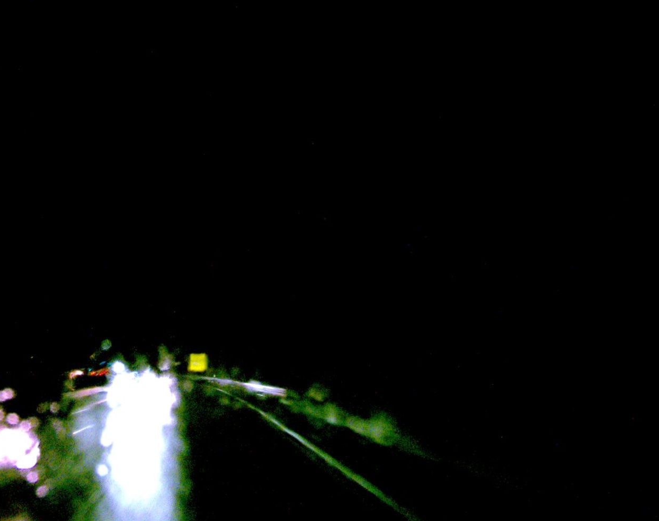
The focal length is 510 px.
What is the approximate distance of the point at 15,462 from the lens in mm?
5843

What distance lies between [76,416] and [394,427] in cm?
550

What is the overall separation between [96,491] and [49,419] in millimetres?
1910

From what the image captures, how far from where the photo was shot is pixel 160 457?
8535 mm

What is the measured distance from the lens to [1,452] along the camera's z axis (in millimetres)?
5855

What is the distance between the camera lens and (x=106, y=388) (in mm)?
69815

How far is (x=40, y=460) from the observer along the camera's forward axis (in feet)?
20.4

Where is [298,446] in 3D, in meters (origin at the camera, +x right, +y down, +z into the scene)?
(-0.53, 3.67, 10.17)

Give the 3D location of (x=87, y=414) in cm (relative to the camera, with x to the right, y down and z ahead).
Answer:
(-459, 284, 897)

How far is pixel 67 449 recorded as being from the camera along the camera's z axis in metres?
7.61

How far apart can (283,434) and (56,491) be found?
21.2ft

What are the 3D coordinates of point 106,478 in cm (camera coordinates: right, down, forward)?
(-303, 294, 635)

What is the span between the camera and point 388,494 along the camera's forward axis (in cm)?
587

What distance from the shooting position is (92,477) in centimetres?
659

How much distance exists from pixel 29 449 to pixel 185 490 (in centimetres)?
230

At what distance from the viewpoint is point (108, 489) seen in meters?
6.07

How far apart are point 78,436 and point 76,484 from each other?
2.60 meters
